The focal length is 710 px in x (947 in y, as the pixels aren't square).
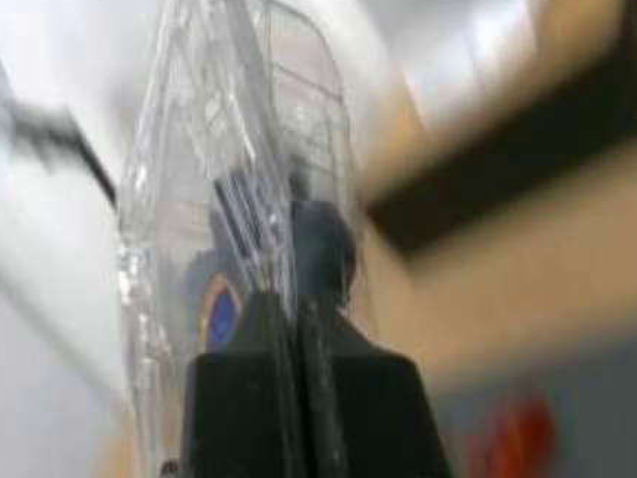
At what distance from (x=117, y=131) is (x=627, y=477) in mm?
741

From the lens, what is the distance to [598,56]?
1.565 feet

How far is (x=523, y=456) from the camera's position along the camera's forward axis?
40.0cm

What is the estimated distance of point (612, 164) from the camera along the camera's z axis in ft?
1.647

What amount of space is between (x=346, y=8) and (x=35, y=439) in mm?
1021

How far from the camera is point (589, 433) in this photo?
1.272 feet

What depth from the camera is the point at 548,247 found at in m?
0.499

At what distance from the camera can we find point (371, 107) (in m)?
0.727

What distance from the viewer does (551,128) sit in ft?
1.699

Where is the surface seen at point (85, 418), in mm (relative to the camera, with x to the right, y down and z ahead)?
(-461, 268, 1358)

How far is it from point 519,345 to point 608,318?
0.188 feet

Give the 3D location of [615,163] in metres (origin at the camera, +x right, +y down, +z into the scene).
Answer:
(0.192, -0.035, 0.498)

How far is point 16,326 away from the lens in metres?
1.313

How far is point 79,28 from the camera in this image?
849 mm

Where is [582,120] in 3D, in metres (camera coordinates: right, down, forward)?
(0.174, -0.057, 0.507)

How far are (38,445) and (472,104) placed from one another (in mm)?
1155
